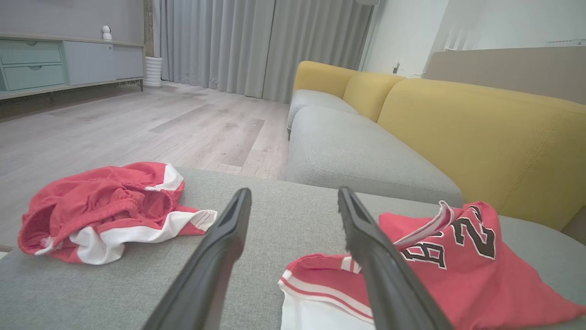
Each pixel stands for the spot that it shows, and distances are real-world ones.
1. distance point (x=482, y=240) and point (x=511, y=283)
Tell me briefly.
Just about 75 millimetres.
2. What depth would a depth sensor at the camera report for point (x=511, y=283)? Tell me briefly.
About 278 millimetres from the camera.
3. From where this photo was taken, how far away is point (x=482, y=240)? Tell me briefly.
Roughly 276 millimetres.
